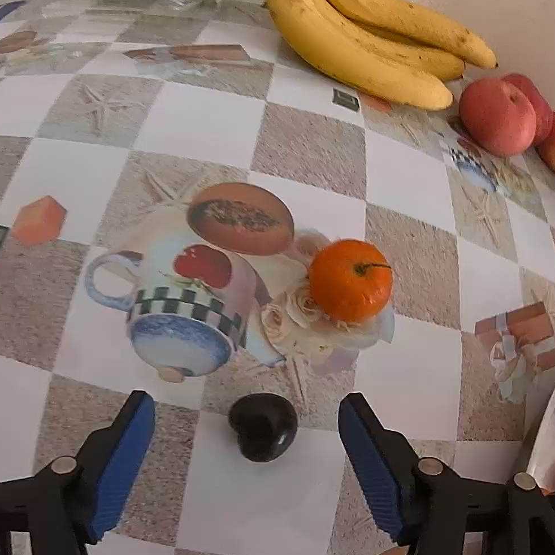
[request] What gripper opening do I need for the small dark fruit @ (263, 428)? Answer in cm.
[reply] About 2.5 cm.
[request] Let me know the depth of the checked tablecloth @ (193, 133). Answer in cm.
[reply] About 17.8 cm.
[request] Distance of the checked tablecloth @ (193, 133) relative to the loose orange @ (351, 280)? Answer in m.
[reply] About 0.121 m.
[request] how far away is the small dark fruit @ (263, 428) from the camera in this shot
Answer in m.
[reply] About 0.122 m.
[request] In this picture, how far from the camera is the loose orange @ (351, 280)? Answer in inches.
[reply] About 5.3 in.
